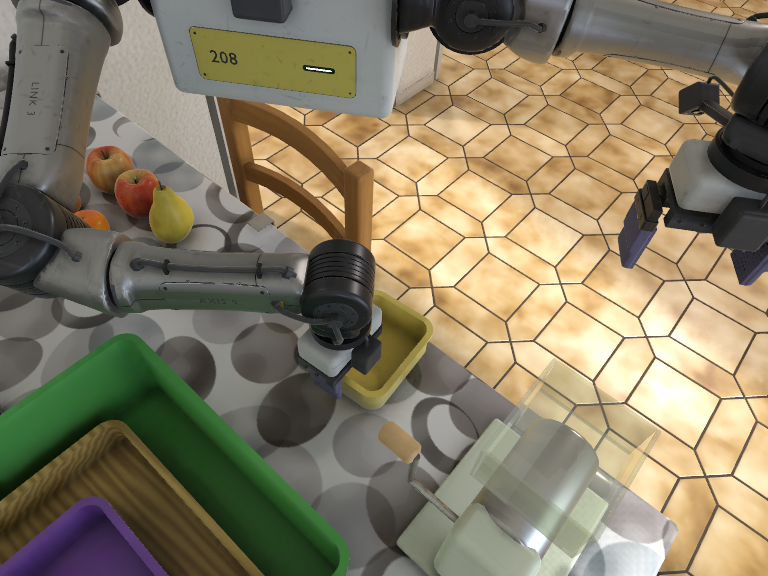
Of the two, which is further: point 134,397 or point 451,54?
point 451,54

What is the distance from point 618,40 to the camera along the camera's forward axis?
59.5cm

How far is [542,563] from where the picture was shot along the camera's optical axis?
61.9 cm

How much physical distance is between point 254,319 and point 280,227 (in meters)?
1.20

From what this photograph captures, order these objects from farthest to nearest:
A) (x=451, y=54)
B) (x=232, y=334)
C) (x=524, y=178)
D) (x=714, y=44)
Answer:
(x=451, y=54) > (x=524, y=178) > (x=232, y=334) > (x=714, y=44)

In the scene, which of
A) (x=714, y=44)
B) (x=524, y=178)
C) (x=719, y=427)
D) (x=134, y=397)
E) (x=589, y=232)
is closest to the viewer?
(x=714, y=44)

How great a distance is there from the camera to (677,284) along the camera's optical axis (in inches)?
74.26

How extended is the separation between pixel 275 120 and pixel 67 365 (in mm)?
545

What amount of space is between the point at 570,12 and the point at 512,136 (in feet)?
6.03

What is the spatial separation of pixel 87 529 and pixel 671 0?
387.3cm

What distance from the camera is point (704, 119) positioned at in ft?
8.19

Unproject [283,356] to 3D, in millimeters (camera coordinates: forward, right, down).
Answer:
(781, -145, 99)

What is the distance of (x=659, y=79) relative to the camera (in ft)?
8.82

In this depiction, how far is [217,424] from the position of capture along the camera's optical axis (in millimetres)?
580

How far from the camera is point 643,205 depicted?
1.497ft

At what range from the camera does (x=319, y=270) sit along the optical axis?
524 millimetres

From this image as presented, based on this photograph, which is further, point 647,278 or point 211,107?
point 647,278

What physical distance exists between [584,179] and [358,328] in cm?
192.2

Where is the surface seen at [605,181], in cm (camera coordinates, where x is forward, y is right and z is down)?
(220.2, 90.3, -43.4)

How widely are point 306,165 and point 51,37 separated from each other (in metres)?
1.61

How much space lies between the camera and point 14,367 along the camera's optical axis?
753 mm

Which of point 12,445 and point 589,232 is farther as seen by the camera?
point 589,232

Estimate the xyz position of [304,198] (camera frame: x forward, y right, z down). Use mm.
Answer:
(1106, -163, -183)
